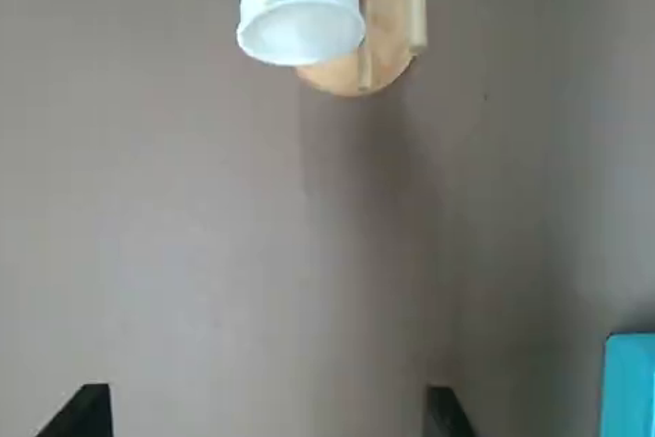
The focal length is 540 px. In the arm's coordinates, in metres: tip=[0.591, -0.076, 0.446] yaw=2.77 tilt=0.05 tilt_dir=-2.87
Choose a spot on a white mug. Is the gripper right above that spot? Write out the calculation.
White mug: pixel (299, 6)
Spot straight below the gripper: (283, 226)
Error right in the picture ≈ 0.014 m
Error up in the picture ≈ 0.175 m
Picture right, in the arm's axes = (cos(yaw), sin(yaw)) = (cos(2.77), sin(2.77)) = (-0.932, 0.363)
Picture up, in the arm's axes = (-sin(yaw), cos(yaw)) = (-0.363, -0.932)
Move = error right · picture right + error up · picture up = 0.014 · (-0.932, 0.363) + 0.175 · (-0.363, -0.932) = (-0.077, -0.158) m
New position = tip + move = (0.591, -0.076) + (-0.077, -0.158) = (0.514, -0.234) m
Distance to move = √((-0.077)² + (-0.158)²) = 0.176 m
Lined up (within 0.02 m)? 0.176 ≥ 0.02, so no
